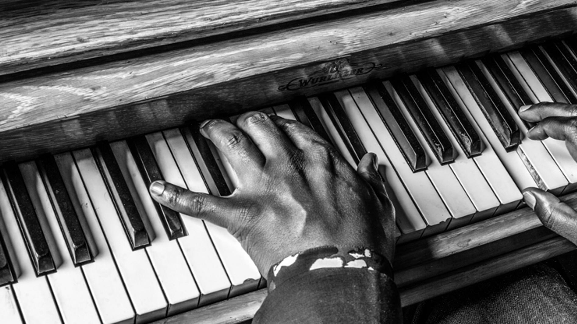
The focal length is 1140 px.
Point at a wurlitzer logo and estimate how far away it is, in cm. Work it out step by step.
Location: (330, 75)
Opposite edges: (277, 88), (380, 65)
Apparent size = √((380 − 277)² + (88 − 65)²) = 106 px
Physical size ≈ 8.9 cm
Distance from the camera = focal length × physical size ÷ apparent size = 1140 × 8.9 ÷ 106 = 95.7 cm
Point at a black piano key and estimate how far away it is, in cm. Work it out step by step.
Location: (65, 211)
Opposite edges: (43, 156), (85, 263)
Apparent size = √((85 − 43)² + (263 − 156)²) = 115 px
Physical size ≈ 8.7 cm
Distance from the camera = focal length × physical size ÷ apparent size = 1140 × 8.7 ÷ 115 = 86.2 cm
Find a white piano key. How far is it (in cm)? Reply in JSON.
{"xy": [103, 262], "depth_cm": 85.9}
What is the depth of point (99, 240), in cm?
86.9
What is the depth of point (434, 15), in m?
0.950
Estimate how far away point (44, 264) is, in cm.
84.5
